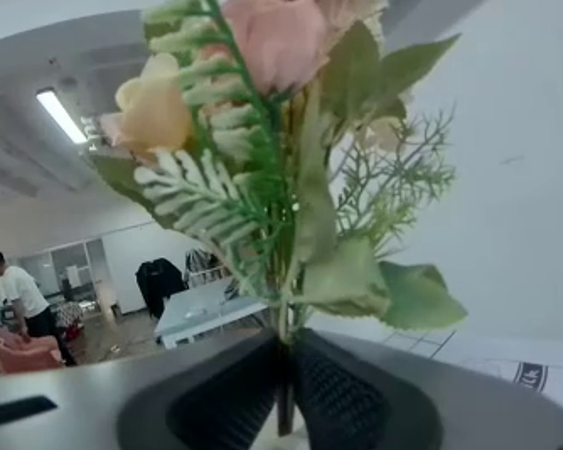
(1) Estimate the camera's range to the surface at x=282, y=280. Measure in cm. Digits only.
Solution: 10.3
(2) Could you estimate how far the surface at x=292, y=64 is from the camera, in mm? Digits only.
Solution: 81
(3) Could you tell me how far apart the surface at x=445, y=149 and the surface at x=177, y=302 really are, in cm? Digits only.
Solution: 172.7
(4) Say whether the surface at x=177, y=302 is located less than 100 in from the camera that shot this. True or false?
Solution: true
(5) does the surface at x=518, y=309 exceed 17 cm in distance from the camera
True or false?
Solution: true
